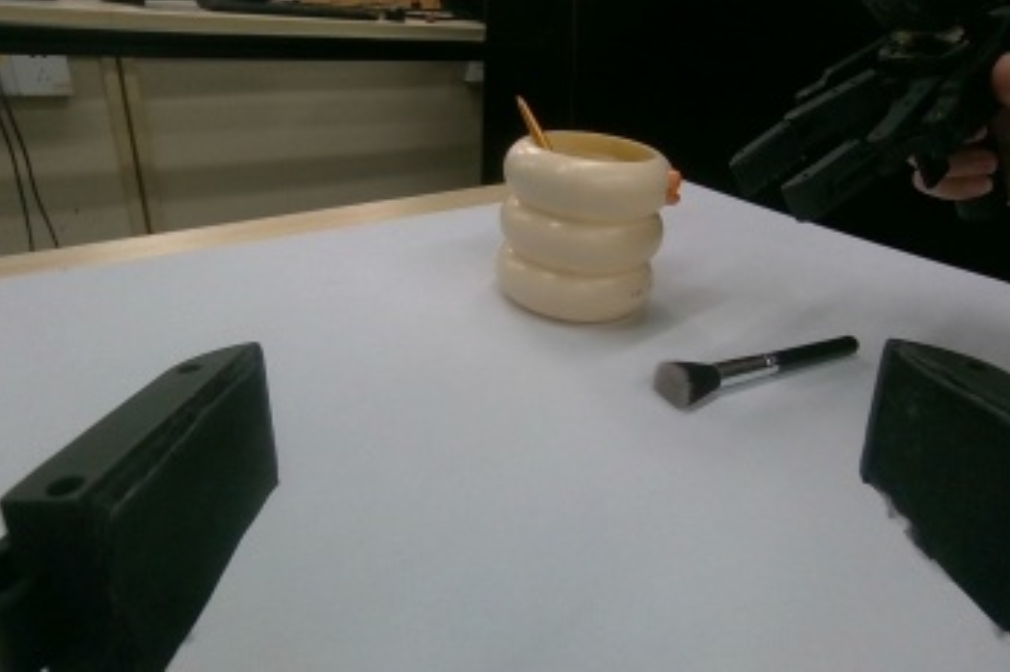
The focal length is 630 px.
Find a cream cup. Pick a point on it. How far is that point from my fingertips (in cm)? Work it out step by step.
Where the fingertips would meet: at (558, 366), depth ~ 11.4 cm
Cream cup: at (580, 230), depth ~ 35.7 cm
Forward = object depth - fingertip depth = 35.7 - 11.4 = 24.3 cm
Right of the fingertips ~ 3.3 cm
Down from the fingertips ~ -6.1 cm
Straight-line distance = sqrt(forward**2 + right**2 + down**2) = sqrt(24.3**2 + 3.3**2 + (-6.1)**2) = 25.3 cm
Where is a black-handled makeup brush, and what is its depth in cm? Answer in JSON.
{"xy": [756, 369], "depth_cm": 34.1}
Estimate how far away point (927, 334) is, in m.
0.419
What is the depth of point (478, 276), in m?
0.439
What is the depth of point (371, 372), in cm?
32.0
